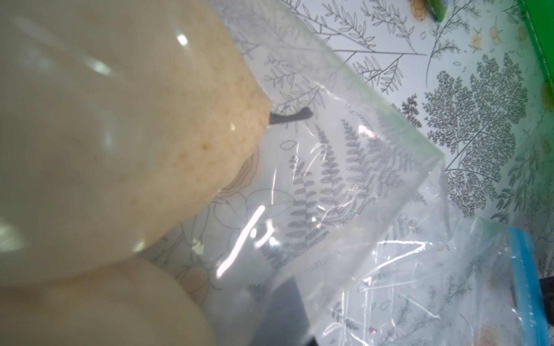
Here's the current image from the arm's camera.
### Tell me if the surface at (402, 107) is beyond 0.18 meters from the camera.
No.

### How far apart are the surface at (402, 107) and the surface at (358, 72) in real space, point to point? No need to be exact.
Around 0.04 meters, point to point.

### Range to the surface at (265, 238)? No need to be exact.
The surface at (265, 238) sits about 0.10 meters away.

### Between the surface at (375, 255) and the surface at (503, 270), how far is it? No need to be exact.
Close to 0.14 meters.

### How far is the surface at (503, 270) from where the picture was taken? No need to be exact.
Maybe 0.16 meters.

